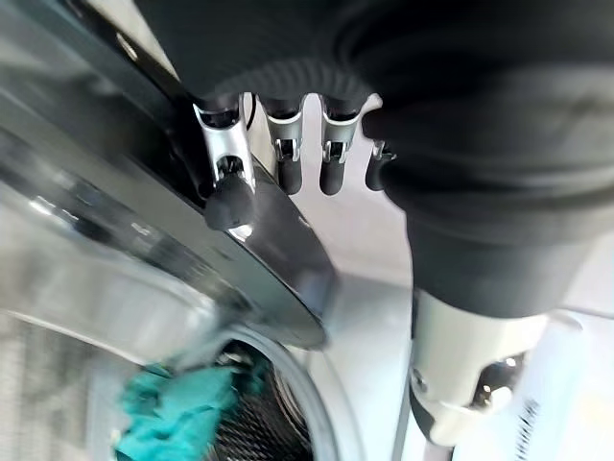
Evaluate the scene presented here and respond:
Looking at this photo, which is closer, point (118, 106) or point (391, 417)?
point (118, 106)

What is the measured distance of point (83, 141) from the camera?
11.3 cm

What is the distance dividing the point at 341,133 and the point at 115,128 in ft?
0.308

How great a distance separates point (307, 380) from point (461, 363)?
0.345 metres

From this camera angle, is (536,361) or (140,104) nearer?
(140,104)

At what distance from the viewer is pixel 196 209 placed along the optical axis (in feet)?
0.427

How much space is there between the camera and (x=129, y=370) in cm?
54.8

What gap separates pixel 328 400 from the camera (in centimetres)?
37.5

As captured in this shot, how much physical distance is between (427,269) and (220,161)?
83mm

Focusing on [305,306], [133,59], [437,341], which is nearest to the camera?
[437,341]

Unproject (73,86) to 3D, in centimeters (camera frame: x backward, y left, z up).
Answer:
(-10.3, 8.4, 5.6)

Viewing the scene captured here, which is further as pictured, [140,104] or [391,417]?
[391,417]

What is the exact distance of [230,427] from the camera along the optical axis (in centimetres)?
56.1

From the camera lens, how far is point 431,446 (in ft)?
1.049

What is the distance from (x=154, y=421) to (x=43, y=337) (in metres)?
0.275

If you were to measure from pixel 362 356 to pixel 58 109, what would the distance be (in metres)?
0.341

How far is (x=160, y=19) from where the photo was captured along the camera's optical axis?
0.060 metres

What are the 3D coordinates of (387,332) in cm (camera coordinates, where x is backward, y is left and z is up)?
(-34.3, -8.2, -9.6)

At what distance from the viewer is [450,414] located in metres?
0.095

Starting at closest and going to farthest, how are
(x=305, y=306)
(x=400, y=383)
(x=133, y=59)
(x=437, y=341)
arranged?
(x=437, y=341) → (x=133, y=59) → (x=305, y=306) → (x=400, y=383)

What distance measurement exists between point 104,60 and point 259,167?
77 millimetres

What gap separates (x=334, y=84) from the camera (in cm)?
6.9

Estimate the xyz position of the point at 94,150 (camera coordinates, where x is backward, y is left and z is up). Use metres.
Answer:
(-0.116, 0.085, 0.038)
